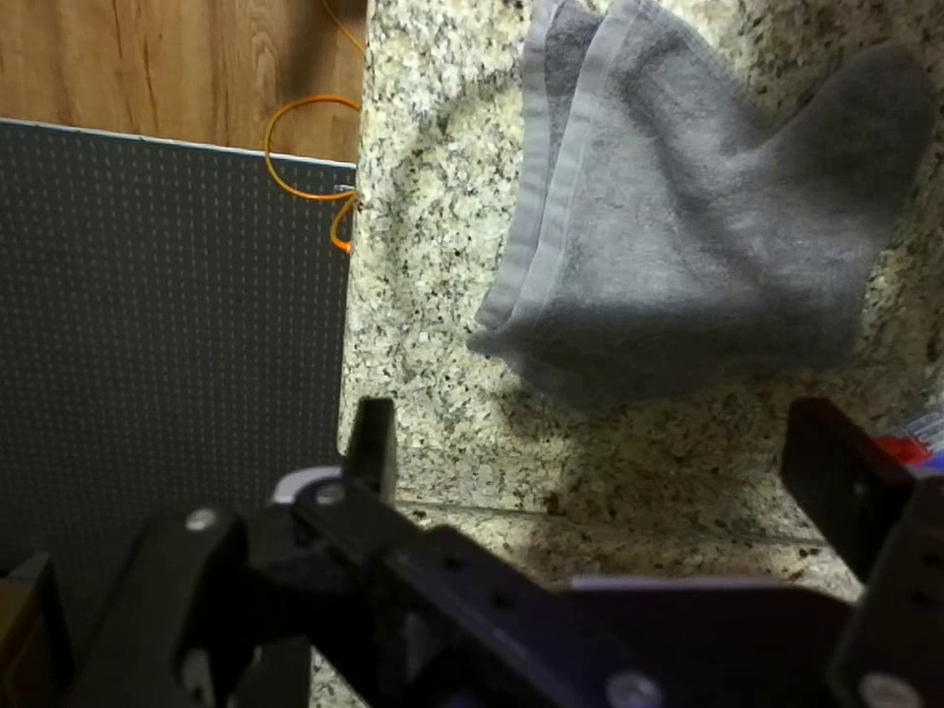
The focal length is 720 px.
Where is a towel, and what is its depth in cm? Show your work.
Position in the image: (691, 217)
Edge pixels: (519, 185), (880, 253)
Size in the image = √((880 − 519)² + (253 − 185)²) = 367 px
True size ≈ 29.7 cm
Depth = focal length × true size / size in the image = 720 × 29.7 / 367 = 58.3 cm
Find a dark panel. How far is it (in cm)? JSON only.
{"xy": [151, 314], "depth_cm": 151.0}
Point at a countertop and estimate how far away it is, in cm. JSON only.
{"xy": [437, 247], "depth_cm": 57.3}
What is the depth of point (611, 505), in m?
0.716
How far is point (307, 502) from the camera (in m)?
0.112
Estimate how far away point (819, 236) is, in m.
0.572
